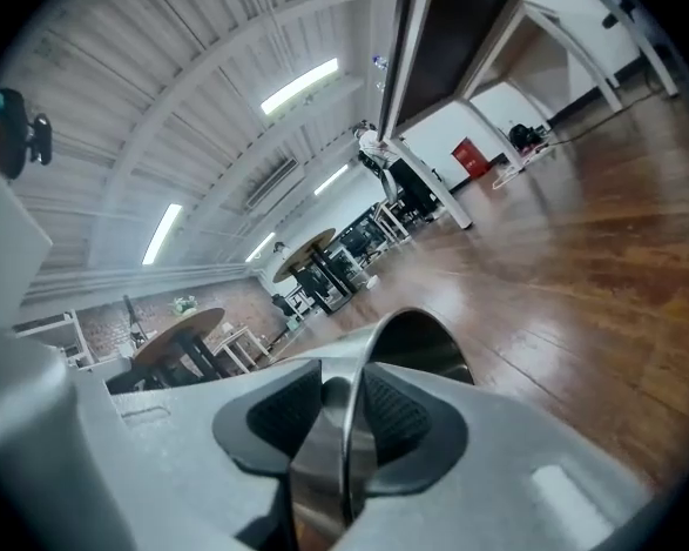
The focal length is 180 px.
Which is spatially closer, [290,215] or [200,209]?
[200,209]

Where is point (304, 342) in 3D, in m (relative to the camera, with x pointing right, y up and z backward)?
(-0.402, -0.677, -1.704)

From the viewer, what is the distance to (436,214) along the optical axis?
6.672 feet

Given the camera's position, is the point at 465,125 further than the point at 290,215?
No

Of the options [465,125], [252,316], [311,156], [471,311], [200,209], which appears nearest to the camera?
[471,311]

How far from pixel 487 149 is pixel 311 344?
3.378m

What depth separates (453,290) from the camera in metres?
0.533

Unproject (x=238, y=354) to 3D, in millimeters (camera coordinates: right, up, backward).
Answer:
(-2303, -1725, -3355)

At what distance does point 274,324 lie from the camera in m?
5.175

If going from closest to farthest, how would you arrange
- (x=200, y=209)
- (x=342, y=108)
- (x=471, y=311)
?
(x=471, y=311)
(x=200, y=209)
(x=342, y=108)

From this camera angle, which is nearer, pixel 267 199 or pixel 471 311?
pixel 471 311

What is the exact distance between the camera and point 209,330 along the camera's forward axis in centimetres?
146.5

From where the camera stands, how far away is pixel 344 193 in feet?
16.937

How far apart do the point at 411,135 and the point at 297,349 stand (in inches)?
159.35

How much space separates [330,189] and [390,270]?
4456mm

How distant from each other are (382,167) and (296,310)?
3746mm

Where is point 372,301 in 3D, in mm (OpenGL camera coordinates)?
(190, -175, -1179)

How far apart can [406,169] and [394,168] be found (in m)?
0.147

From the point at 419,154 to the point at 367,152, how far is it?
1.848 metres

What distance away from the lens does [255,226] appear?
4.297m

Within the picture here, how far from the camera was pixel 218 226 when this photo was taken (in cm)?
353.4

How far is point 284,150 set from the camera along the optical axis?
320.0cm

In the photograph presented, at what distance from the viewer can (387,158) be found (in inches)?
77.56
